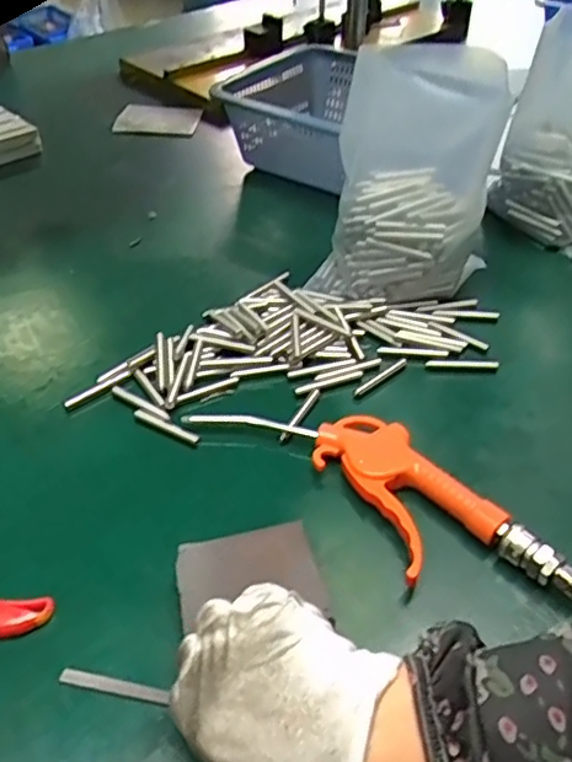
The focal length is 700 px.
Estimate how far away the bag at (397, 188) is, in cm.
59.0
